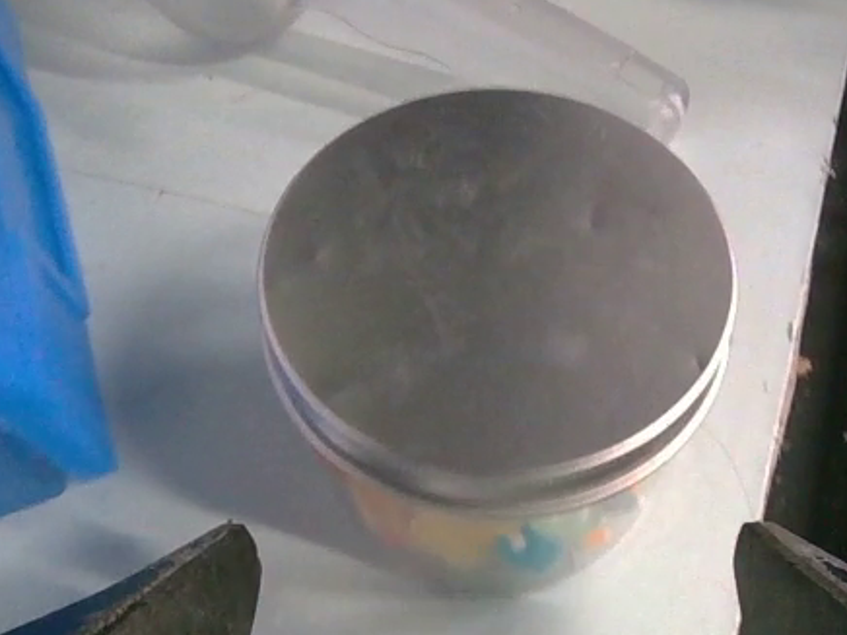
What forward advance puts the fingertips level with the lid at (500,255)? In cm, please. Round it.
3

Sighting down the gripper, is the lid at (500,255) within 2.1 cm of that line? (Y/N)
N

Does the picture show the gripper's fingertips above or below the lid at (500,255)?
below

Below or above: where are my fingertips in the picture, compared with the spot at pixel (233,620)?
above

